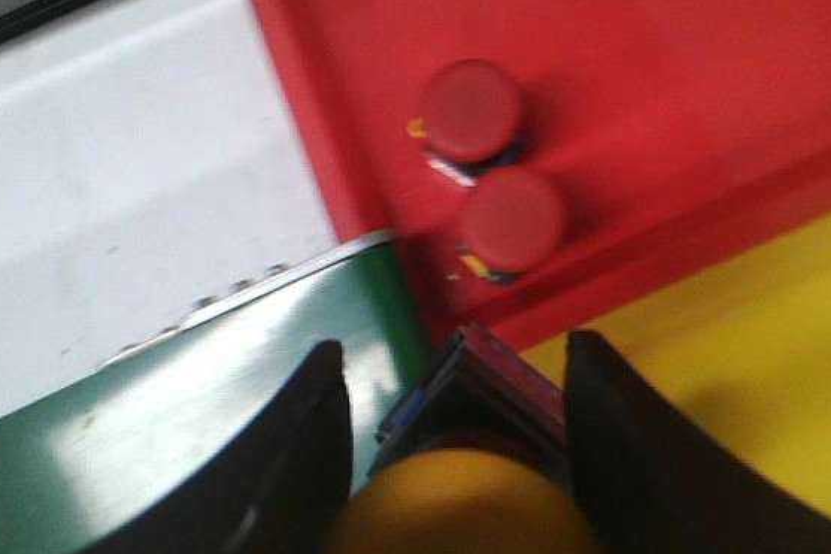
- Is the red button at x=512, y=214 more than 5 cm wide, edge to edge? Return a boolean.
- False
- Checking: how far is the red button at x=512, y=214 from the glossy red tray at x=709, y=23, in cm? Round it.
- 15 cm.
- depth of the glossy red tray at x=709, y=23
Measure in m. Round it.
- 0.34 m.
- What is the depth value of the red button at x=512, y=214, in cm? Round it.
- 26 cm.
